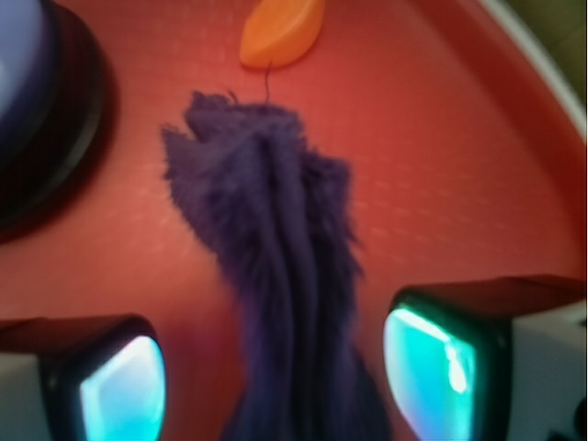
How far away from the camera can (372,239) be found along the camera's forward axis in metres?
0.097

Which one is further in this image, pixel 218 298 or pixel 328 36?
pixel 328 36

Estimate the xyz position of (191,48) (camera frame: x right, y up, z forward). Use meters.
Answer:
(-0.032, 0.065, 0.108)

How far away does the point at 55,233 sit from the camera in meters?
0.092

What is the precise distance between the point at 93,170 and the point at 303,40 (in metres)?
0.086

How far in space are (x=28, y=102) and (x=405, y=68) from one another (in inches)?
5.05

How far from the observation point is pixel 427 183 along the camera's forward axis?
0.112 m

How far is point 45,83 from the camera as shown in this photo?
76mm

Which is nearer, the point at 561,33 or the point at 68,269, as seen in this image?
the point at 68,269

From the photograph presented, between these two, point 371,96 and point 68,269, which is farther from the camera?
point 371,96

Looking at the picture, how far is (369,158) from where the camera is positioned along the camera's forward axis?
110 mm

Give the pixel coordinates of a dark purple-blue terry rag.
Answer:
(276, 248)

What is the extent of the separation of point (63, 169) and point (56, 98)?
21mm

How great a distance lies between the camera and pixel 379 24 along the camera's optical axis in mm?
119

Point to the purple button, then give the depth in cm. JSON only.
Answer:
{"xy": [23, 83], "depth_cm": 7.0}

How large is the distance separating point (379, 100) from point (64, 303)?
0.423 feet

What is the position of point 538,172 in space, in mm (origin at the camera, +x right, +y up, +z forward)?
(110, 22, 119)

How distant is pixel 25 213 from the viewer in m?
0.088

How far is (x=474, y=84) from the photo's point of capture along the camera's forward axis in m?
0.121
